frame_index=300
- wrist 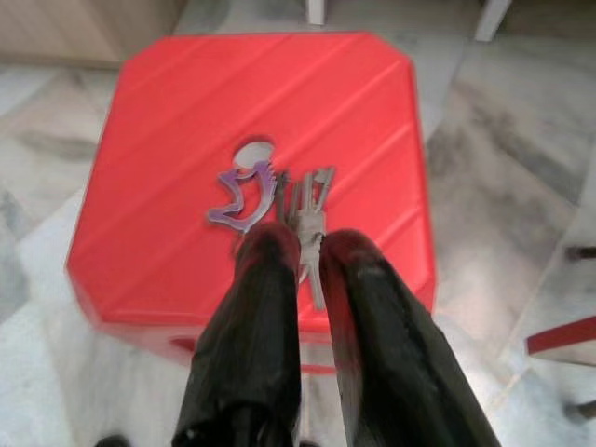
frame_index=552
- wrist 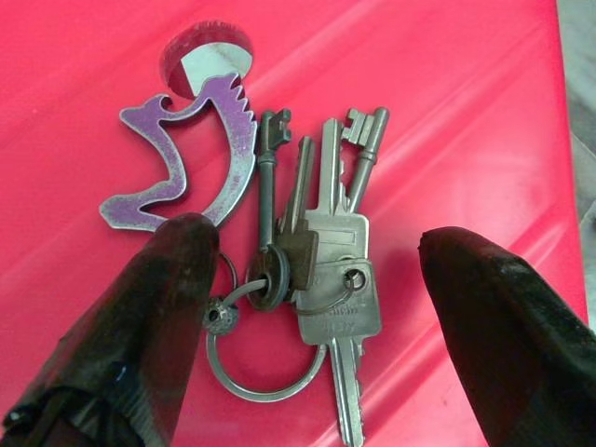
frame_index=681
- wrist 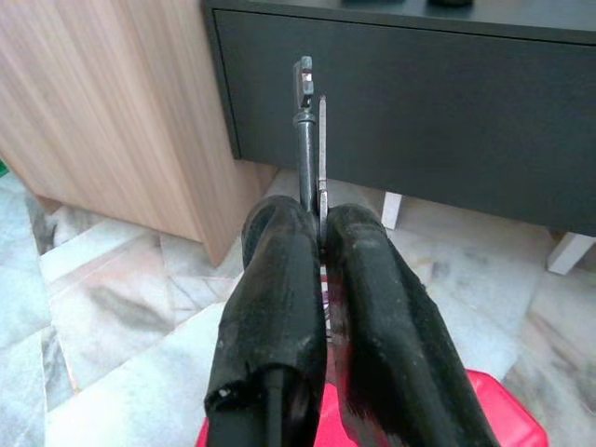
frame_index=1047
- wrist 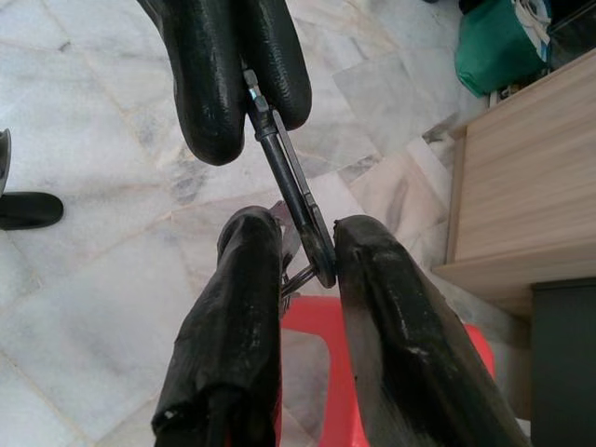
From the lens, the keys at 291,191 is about 99 mm away.
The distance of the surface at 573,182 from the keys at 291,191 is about 1028 mm.
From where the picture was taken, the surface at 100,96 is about 824 mm away.
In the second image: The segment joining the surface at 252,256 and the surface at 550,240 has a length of 95 mm.
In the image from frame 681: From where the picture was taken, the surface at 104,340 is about 809 mm away.
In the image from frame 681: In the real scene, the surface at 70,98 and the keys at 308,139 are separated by 708 mm, point to point.
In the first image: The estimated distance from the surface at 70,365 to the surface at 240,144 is 601 mm.
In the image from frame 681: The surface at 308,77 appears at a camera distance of 106 mm.
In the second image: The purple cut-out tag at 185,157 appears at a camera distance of 119 mm.
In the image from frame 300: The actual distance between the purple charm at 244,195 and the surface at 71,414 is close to 601 mm.
